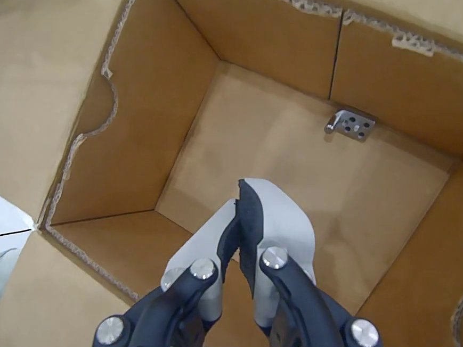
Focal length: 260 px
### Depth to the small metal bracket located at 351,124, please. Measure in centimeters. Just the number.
26.9

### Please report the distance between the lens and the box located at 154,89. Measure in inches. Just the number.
9.9

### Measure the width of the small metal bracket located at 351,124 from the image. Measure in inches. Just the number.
1.0

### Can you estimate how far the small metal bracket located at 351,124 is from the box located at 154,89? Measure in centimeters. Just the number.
20.8

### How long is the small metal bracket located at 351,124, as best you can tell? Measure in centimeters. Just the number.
4.6

